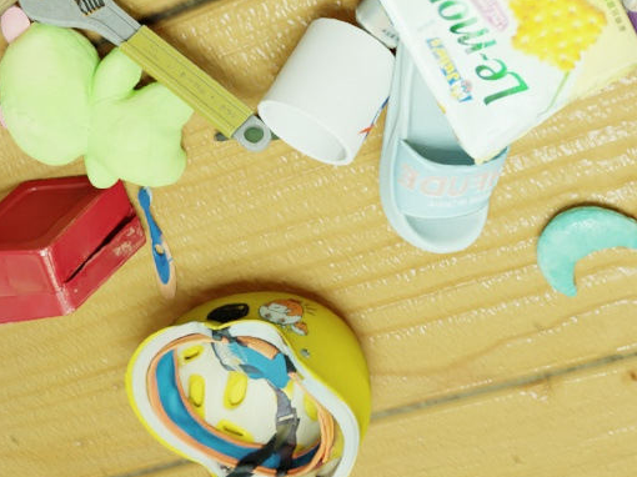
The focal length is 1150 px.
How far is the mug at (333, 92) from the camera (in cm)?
98.7
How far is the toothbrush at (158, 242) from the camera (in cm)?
115.8
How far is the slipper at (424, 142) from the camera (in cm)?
96.5
